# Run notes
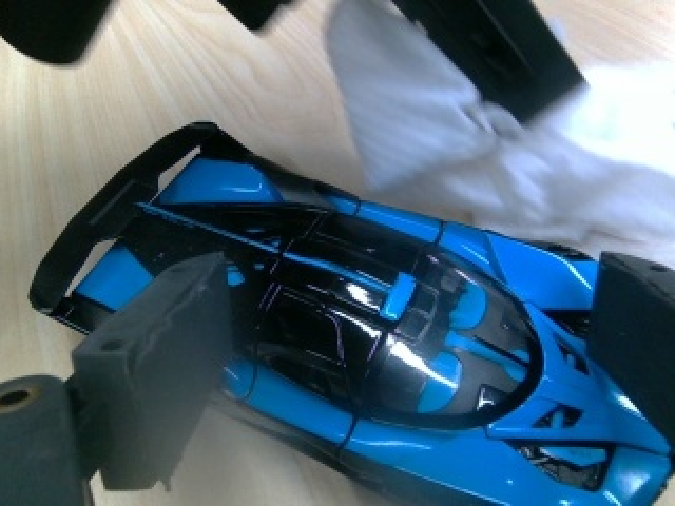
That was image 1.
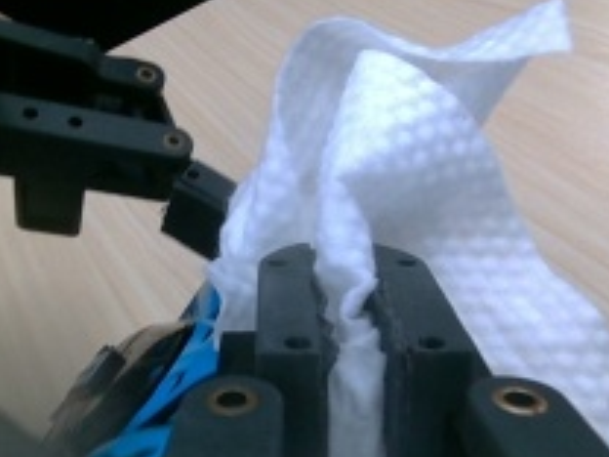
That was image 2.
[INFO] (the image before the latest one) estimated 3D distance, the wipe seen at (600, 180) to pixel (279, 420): 3.7 in
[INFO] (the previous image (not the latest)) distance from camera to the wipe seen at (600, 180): 4.3 in
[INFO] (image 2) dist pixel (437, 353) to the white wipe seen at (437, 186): 1.5 in
